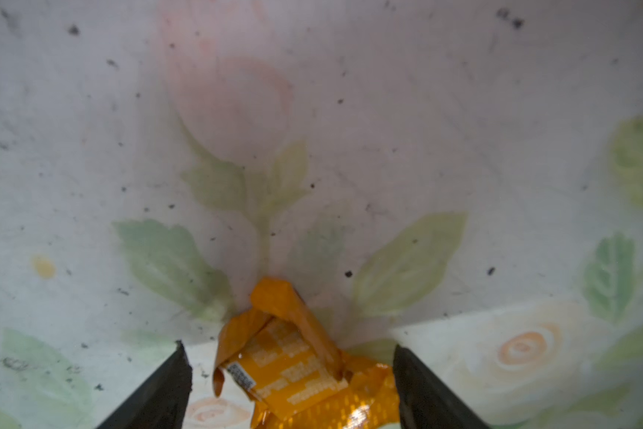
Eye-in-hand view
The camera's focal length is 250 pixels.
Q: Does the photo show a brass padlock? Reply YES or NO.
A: NO
Q: Give a pixel on the orange packet, and its distance along the optical axis in millimetres.
A: (289,366), 94mm
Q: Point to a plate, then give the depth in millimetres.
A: Can't see any plate
